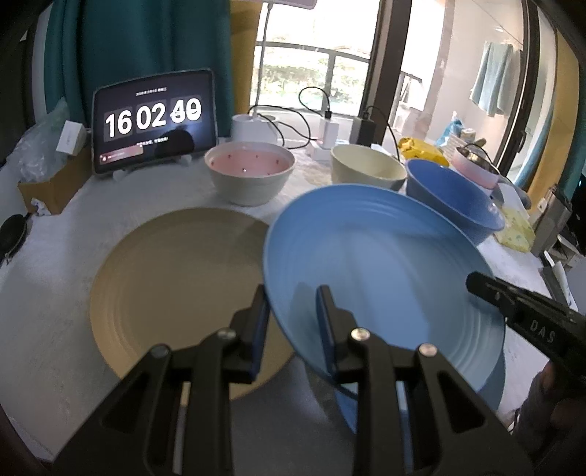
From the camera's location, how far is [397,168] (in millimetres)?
309

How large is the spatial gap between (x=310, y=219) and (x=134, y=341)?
17.6cm

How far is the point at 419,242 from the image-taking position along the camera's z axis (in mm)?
188

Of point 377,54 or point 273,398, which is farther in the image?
point 377,54

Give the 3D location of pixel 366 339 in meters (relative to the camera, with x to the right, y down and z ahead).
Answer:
(0.028, 0.039, 0.076)

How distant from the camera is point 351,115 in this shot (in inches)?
74.87

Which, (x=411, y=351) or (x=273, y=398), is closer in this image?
(x=411, y=351)

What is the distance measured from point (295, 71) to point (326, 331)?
202.6cm

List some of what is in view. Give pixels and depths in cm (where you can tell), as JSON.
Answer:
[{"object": "tablet clock", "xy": [153, 121], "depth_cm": 30.6}, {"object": "pink-lined bowl", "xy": [249, 173]}, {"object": "cardboard box", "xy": [47, 190]}, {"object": "light blue plate", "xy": [384, 270], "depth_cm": 17.2}, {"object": "cream bowl", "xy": [366, 167]}, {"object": "tan plate", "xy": [175, 277], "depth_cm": 18.7}]

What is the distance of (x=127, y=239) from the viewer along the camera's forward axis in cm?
18.0

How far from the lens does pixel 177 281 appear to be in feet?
0.606

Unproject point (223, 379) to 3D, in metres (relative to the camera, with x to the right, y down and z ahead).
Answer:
(-0.022, 0.047, 0.061)

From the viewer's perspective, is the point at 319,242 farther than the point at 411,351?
Yes

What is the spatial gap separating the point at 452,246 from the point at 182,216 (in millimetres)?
274

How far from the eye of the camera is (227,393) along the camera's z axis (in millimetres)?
60

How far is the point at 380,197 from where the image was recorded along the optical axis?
20.2cm

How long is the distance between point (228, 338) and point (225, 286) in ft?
0.390

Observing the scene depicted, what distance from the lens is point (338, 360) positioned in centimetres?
7.2
